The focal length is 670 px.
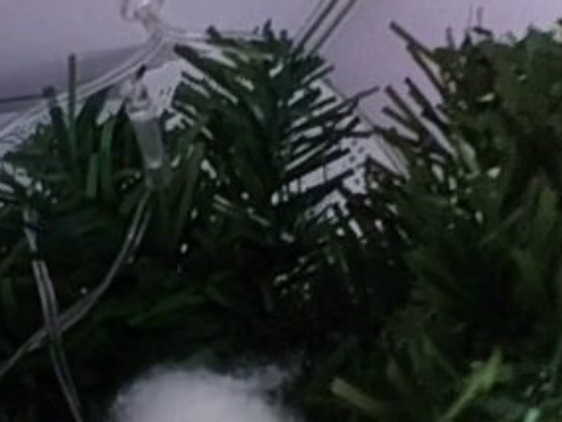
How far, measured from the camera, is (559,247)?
3.54 inches

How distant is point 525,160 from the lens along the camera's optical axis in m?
0.103

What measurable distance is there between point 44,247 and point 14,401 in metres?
0.029

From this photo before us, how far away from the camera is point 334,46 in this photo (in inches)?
35.32

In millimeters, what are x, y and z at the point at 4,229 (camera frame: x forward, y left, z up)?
(118, 51, -3)

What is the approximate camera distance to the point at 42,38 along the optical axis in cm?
57.2

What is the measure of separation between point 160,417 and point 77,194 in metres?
0.056

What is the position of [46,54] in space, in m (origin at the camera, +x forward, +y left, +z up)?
(0.594, 0.216, 0.151)

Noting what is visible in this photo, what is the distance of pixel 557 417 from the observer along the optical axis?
0.082 meters

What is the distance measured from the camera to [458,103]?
0.381ft

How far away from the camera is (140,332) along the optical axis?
4.63 inches

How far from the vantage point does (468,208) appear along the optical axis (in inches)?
4.15

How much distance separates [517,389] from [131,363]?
0.067 meters

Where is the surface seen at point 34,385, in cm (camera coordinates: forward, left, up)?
(11.1, 4.3, -3.1)

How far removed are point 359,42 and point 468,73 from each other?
30.95 inches

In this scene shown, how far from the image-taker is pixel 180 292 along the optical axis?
120 mm

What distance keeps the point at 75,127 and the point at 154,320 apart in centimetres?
4.2
